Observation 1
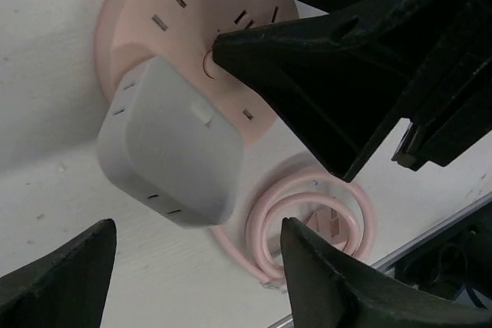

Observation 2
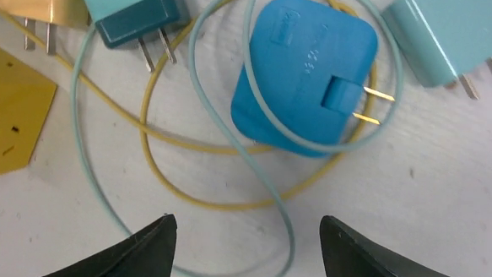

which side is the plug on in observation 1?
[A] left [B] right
[A] left
